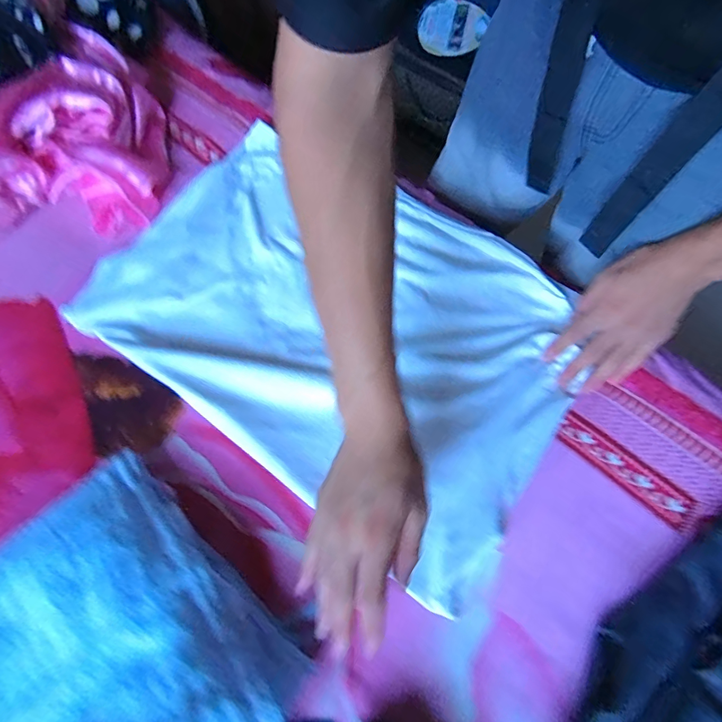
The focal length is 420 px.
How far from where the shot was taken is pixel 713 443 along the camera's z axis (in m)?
0.410

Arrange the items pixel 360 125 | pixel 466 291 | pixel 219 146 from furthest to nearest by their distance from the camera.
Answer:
pixel 219 146 > pixel 466 291 > pixel 360 125

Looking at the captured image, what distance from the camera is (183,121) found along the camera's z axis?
2.031ft

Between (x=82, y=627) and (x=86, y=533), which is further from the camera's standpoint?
(x=86, y=533)

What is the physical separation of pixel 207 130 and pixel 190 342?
34.3 centimetres

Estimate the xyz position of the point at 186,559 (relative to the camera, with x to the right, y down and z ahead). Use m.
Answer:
(-0.149, 0.169, 0.357)

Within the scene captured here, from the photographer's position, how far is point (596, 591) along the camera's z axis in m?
0.376

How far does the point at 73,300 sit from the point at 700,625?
0.688 meters

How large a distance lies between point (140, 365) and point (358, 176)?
35.3cm

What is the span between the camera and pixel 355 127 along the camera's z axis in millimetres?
238

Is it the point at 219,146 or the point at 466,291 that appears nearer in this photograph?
the point at 466,291

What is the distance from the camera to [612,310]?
17.13 inches

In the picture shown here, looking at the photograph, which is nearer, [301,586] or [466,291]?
[301,586]

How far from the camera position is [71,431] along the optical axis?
1.531 feet

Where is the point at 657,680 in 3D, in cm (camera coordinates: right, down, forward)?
(22.8, 24.6, 32.3)

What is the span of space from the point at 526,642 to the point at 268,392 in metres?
0.330

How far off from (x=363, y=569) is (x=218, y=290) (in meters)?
0.363

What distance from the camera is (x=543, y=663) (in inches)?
13.68

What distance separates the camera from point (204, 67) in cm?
67.7

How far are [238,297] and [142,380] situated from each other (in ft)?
0.474

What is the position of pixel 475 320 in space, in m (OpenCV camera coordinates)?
(0.131, -0.046, 0.481)

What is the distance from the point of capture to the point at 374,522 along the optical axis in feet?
0.971

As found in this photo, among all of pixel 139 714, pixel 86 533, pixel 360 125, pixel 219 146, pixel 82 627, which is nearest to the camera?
pixel 360 125
